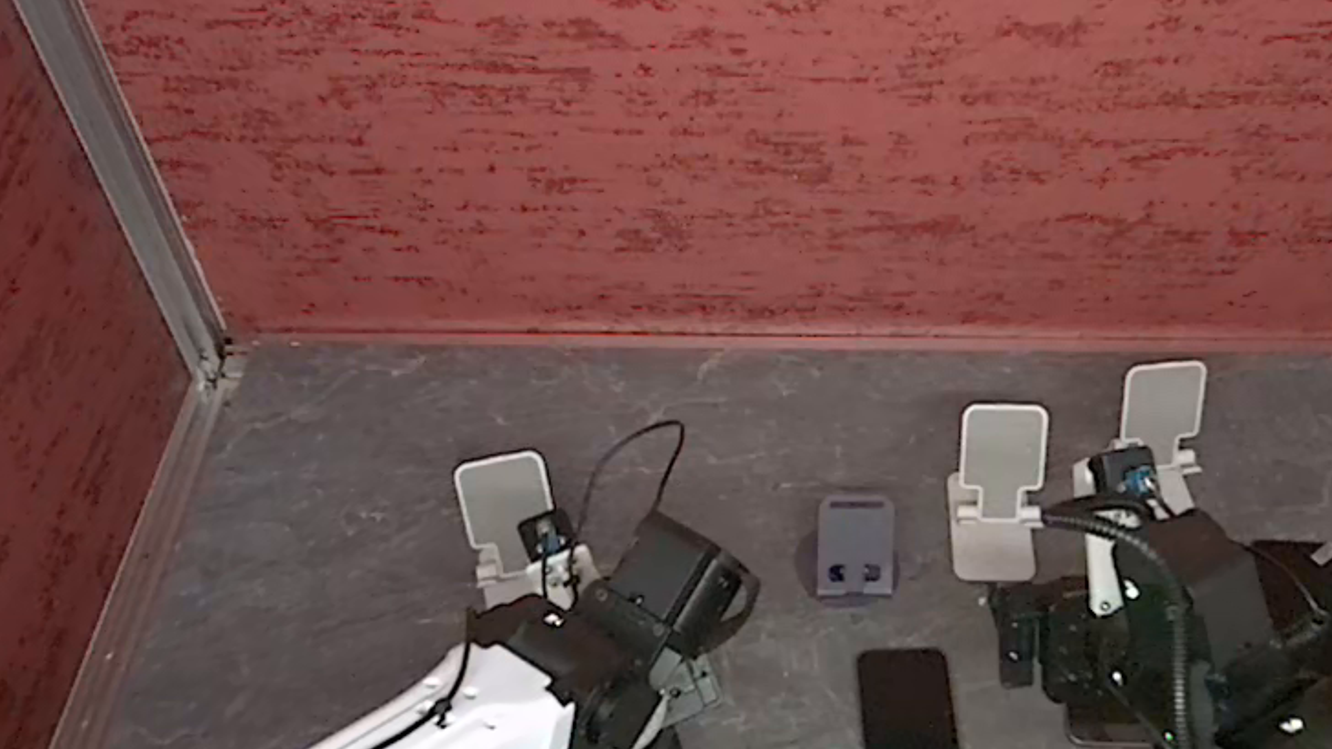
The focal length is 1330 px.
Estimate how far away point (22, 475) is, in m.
1.000
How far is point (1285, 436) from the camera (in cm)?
117.5
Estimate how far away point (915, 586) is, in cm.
106.8
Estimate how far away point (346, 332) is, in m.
1.258
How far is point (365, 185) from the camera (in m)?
1.130
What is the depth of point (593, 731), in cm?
62.5
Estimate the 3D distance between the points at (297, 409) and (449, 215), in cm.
22.3
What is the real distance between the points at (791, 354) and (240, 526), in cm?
50.3
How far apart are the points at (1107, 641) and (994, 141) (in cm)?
49.8
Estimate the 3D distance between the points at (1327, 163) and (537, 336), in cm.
71.7
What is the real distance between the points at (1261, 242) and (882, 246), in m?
0.335
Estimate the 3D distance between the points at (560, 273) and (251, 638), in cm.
41.4
